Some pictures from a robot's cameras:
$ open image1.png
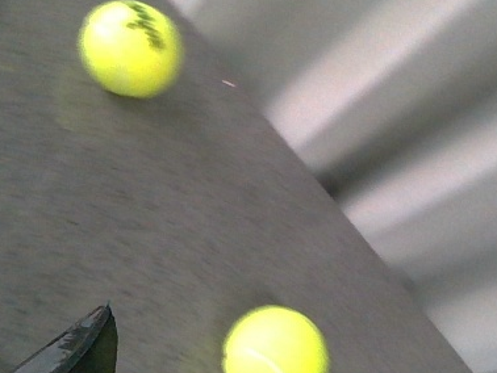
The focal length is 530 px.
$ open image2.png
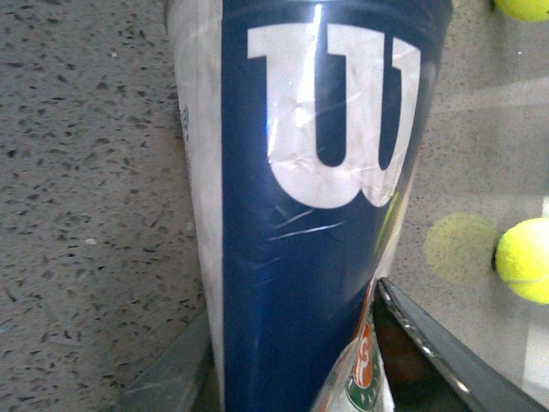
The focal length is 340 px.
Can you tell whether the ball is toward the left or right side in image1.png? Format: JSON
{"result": "left"}
